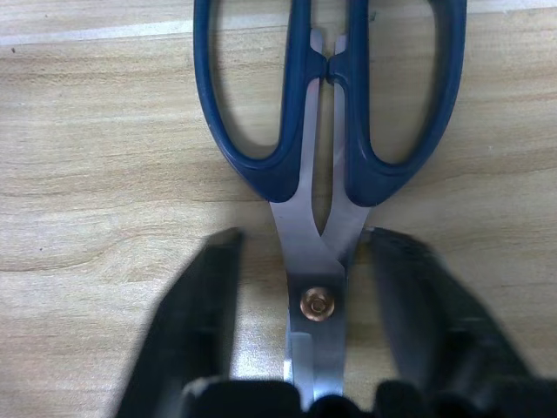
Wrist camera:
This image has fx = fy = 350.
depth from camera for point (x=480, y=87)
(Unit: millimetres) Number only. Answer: 111
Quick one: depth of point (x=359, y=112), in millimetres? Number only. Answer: 101
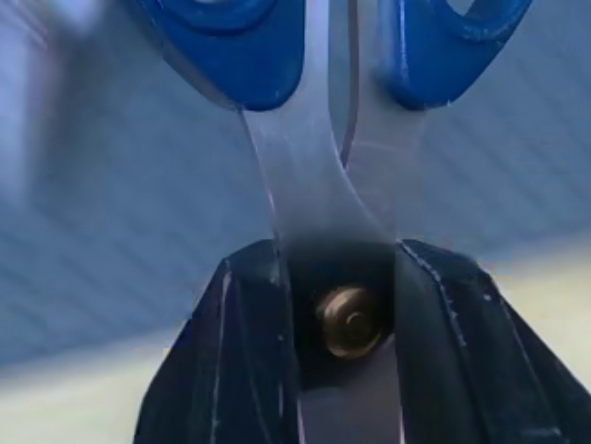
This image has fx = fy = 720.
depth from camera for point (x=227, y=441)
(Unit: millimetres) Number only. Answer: 62
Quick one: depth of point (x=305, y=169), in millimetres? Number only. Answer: 94
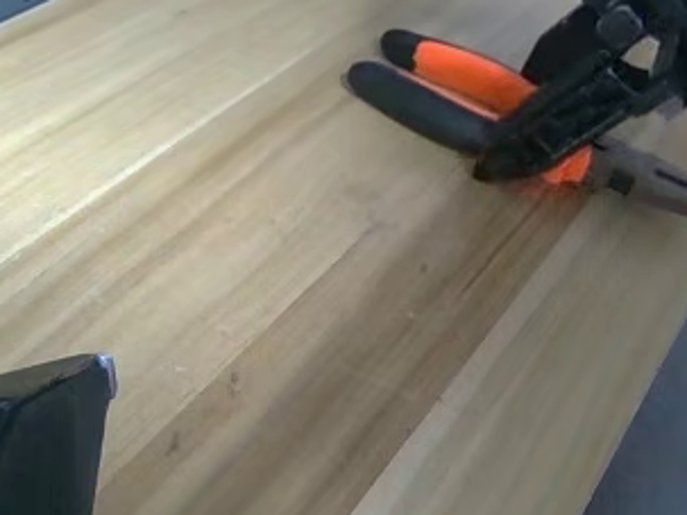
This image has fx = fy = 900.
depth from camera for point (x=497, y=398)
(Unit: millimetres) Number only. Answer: 285
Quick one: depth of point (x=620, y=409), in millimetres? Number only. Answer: 291
